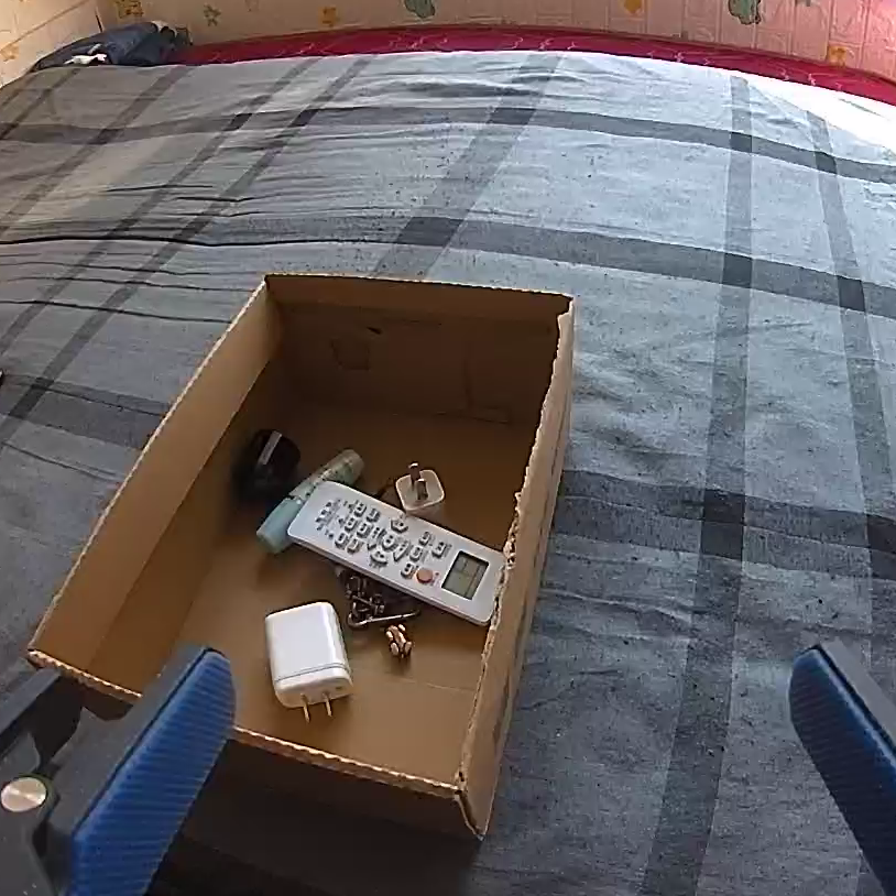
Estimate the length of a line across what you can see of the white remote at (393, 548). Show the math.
Physical size: about 4.4 cm
Opposite edges: (380, 583), (407, 515)
Size in the image = sqrt((407 - 380)^2 + (583 - 515)^2) = 73 px
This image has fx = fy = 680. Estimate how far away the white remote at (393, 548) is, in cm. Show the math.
Depth = focal length * physical size / size in the image = 680 * 4.4 / 73 = 41.0 cm
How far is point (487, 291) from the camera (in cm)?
41.3
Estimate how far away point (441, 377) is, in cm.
47.1
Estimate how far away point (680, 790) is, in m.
0.31
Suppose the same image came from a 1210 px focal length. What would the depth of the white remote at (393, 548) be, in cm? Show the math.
Depth = focal length * physical size / size in the image = 1210 * 4.4 / 73 = 72.9 cm
